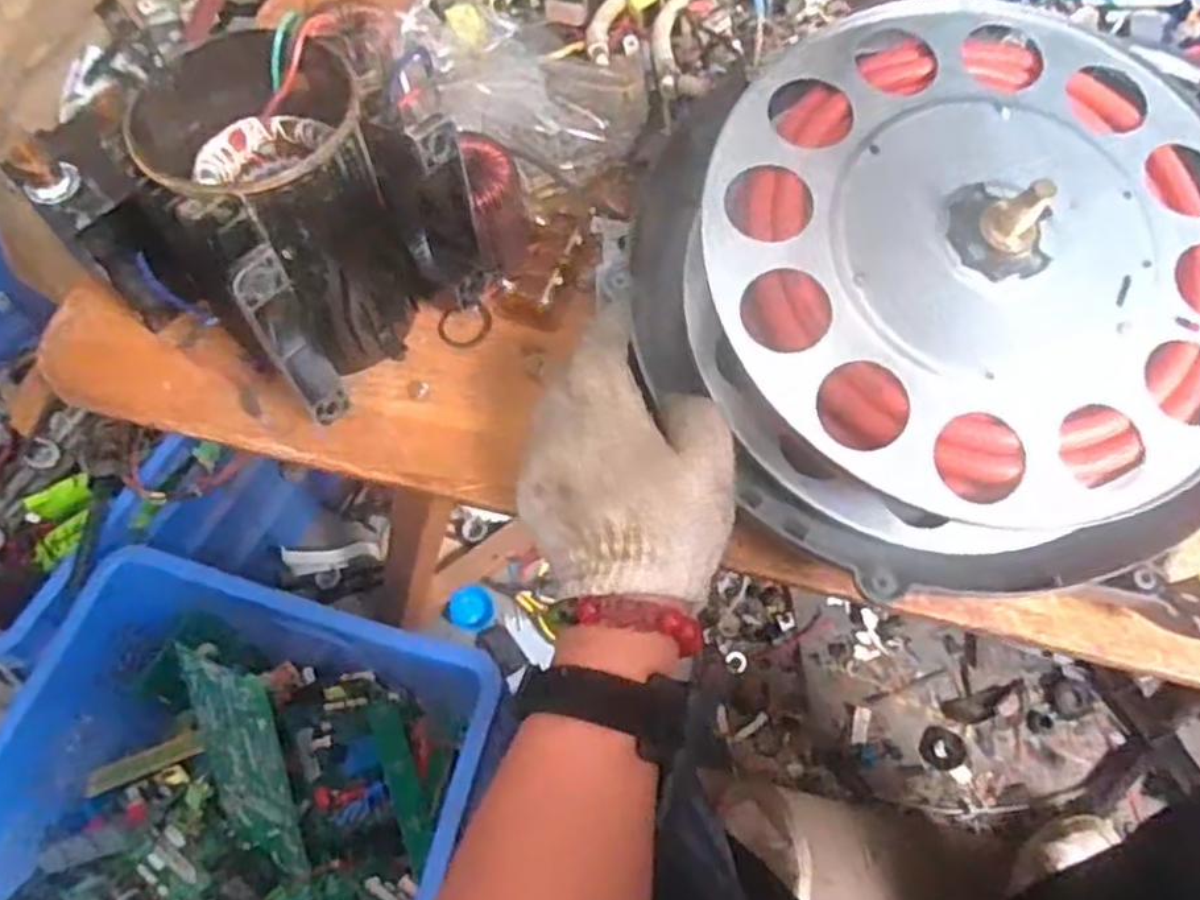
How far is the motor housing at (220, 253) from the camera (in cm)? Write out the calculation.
Edges: (77, 112), (344, 414)
Physical size ≈ 19.8 cm
Apparent size = √((344 - 77)² + (414 - 112)²) = 403 px
Focal length ≈ 850 px
Distance from the camera = focal length · physical size / apparent size = 850 · 19.8 / 403 = 41.8 cm
